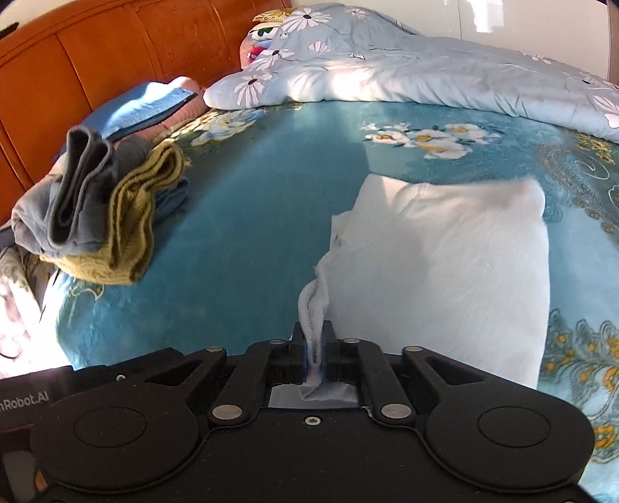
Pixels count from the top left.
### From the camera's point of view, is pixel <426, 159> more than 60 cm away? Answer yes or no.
no

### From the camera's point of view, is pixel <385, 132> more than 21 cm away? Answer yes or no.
yes

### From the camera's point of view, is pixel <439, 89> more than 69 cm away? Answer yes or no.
no

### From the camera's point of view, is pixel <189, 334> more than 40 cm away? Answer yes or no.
no

